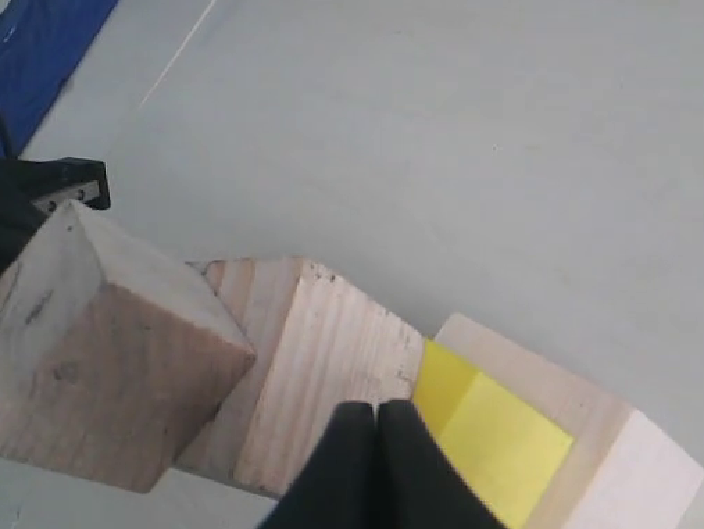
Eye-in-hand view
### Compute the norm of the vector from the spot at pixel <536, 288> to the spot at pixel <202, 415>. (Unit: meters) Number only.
0.228

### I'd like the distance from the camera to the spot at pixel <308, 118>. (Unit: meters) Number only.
0.543

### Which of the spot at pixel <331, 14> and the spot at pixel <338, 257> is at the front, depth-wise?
spot at pixel <338, 257>

